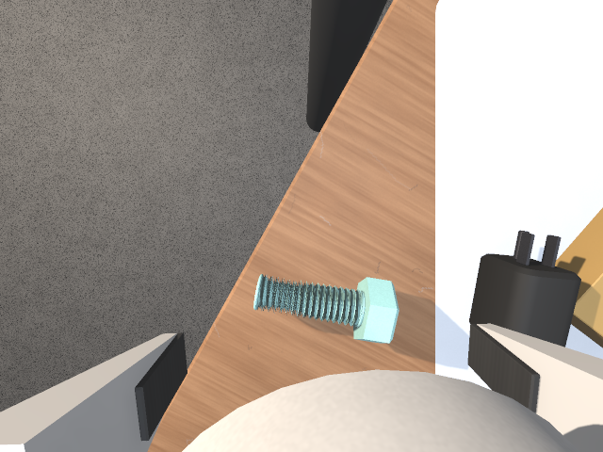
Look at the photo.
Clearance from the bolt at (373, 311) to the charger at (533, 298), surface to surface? about 5 cm
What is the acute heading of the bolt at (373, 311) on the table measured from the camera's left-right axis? about 10 deg
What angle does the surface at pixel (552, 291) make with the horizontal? about 0 deg
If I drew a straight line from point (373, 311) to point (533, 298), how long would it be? about 7 cm
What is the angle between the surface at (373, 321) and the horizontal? about 0 deg
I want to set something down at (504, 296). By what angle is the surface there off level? about 89 deg
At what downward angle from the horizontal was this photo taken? about 82 deg
